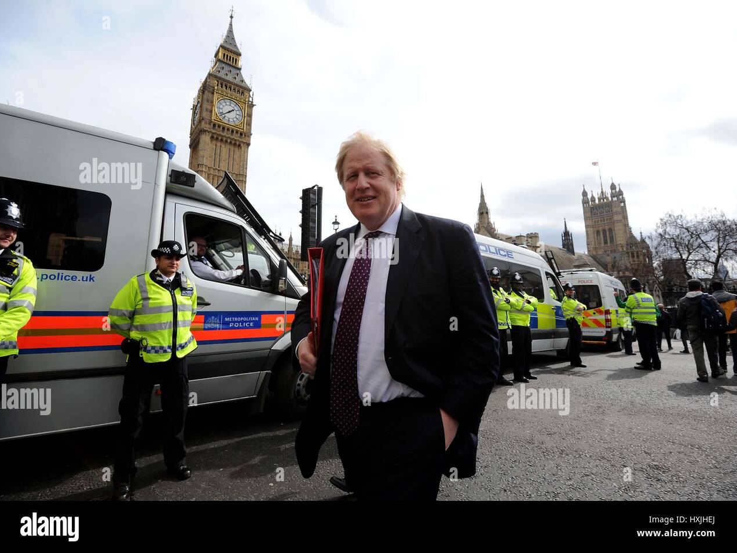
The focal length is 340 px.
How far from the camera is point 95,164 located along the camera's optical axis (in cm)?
296

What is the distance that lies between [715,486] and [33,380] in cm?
524

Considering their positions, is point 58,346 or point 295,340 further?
point 58,346

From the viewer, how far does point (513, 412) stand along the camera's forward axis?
4.67 metres

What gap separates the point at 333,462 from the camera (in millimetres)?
3115

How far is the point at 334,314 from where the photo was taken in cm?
144

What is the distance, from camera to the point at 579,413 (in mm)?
4555

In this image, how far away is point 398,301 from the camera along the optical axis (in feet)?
3.95

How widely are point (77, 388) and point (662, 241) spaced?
37.6 m

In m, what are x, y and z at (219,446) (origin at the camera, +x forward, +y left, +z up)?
(3.44, 1.49, -1.69)

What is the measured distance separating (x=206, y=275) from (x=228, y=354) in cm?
82

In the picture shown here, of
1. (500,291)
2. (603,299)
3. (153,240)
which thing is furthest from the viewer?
(603,299)

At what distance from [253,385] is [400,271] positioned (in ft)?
9.91

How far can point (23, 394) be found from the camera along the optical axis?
252cm

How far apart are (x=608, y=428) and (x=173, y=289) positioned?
4.84 meters

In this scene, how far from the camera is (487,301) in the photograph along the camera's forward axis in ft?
3.94

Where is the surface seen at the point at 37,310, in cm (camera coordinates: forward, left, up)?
(258, 248, -26)

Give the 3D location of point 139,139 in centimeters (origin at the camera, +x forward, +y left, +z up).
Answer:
(321, 213, 128)

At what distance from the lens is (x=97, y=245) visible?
2902mm

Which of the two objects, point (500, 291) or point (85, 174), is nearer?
point (85, 174)

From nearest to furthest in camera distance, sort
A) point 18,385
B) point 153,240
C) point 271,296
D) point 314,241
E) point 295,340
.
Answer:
1. point 295,340
2. point 18,385
3. point 153,240
4. point 271,296
5. point 314,241

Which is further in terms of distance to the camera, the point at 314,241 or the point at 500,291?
the point at 500,291

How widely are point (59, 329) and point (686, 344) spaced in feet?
52.3
